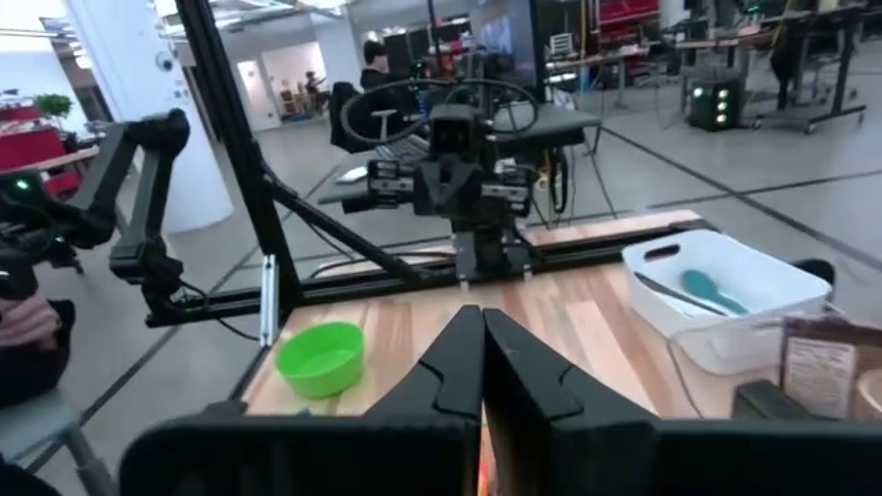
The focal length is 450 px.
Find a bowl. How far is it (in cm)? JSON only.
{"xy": [320, 358], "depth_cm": 62.8}
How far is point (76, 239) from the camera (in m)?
0.667
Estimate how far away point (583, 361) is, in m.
0.550
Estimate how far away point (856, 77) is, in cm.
493.6
